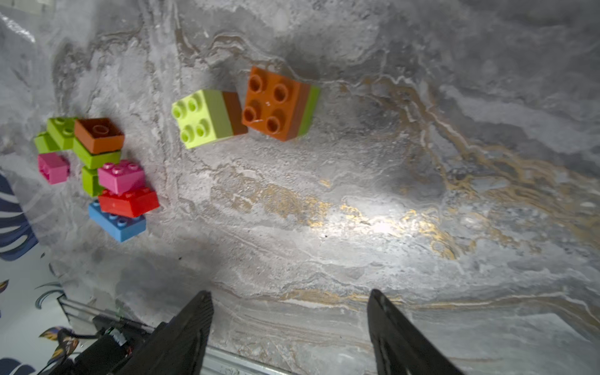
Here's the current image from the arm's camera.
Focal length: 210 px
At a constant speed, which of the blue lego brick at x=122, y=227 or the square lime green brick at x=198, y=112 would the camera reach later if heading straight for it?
The blue lego brick

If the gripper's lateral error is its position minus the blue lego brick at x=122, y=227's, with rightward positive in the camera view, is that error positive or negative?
Positive

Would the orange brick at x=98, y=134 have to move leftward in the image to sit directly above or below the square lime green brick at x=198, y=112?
No

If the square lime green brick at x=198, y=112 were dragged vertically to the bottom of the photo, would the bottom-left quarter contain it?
Yes

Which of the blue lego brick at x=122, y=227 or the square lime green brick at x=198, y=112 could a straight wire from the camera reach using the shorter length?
The square lime green brick

